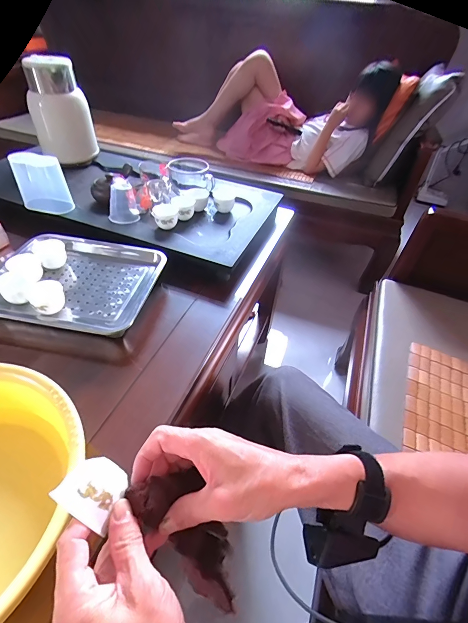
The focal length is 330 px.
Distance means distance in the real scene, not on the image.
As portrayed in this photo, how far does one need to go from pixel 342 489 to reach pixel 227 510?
0.104m

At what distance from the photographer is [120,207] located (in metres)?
0.752

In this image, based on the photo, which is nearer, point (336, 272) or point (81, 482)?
point (81, 482)

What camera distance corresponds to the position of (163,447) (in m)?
0.288

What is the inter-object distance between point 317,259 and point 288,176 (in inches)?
15.20

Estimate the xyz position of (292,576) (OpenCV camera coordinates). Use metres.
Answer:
(0.072, 0.328, 0.412)

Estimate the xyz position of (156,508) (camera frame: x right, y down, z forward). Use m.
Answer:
(-0.063, 0.160, 0.271)

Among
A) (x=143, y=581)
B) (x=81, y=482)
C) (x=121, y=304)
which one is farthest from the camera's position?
(x=121, y=304)

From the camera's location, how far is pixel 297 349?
1.260 metres

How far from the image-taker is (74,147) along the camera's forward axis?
3.192 feet

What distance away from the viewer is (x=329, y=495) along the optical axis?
0.287 m

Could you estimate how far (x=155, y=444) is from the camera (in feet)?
0.951

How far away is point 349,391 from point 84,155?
3.754 ft

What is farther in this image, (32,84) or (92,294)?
(32,84)

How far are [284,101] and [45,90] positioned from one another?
3.438 ft

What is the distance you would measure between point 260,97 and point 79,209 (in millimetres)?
1132

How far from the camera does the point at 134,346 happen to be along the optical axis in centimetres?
60.7

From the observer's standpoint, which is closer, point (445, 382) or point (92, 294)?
point (92, 294)

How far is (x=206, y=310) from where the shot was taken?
25.43 inches

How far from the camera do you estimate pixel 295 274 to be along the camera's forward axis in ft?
4.884

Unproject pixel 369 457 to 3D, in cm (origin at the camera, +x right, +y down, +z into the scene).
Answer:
(12.8, 13.9, 31.5)

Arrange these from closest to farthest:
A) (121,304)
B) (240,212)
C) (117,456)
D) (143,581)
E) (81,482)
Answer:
1. (143,581)
2. (81,482)
3. (117,456)
4. (121,304)
5. (240,212)

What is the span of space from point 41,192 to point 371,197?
46.73 inches
